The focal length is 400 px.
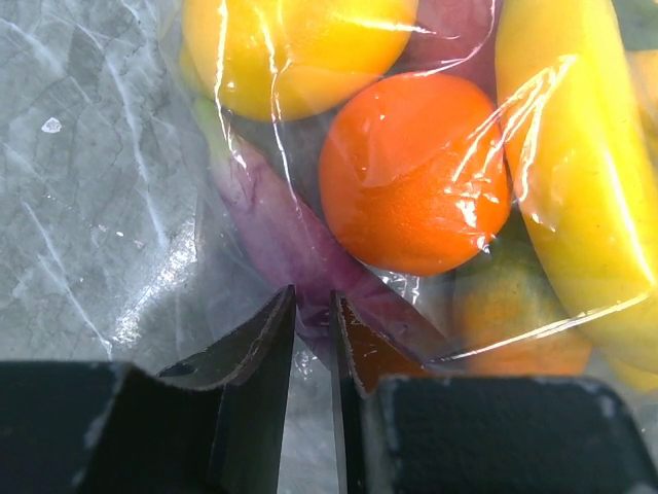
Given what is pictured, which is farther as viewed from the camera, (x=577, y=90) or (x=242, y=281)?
(x=242, y=281)

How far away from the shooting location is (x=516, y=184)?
134 mm

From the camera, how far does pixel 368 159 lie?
5.25 inches

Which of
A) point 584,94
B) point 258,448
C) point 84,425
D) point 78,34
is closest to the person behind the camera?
point 84,425

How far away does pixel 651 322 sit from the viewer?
13.0cm

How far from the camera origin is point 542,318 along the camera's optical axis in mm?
149

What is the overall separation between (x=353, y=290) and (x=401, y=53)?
0.088m

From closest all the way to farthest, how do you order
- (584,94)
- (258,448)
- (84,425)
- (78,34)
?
(84,425) < (258,448) < (584,94) < (78,34)

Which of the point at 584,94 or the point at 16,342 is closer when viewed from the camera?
the point at 584,94

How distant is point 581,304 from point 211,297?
148 mm

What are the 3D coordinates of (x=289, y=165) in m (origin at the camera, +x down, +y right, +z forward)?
(-0.032, -0.015, 0.154)

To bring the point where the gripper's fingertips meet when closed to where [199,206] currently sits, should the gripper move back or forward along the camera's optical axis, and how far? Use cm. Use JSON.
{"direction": "forward", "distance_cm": 3.0}

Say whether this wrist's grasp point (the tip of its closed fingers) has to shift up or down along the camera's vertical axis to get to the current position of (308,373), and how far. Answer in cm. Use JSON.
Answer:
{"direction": "down", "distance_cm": 4.2}

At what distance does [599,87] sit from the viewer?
12.1 centimetres

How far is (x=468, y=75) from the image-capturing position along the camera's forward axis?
0.135m

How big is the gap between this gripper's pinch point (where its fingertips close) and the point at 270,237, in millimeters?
30

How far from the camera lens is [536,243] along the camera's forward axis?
140 mm

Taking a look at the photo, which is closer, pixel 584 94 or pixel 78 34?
pixel 584 94

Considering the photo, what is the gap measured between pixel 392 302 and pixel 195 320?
0.291 ft

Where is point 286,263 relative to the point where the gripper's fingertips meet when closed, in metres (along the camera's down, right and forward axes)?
(-0.012, -0.010, 0.011)

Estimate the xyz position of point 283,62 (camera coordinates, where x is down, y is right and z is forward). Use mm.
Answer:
(-64, -15, 136)

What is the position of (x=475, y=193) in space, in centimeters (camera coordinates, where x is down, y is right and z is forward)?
(-1.8, 4.8, 13.0)

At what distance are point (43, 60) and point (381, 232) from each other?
15.6 cm

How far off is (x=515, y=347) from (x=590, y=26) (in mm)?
112

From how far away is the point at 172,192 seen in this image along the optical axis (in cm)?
17.7

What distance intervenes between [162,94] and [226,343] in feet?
0.427

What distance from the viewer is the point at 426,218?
131 mm
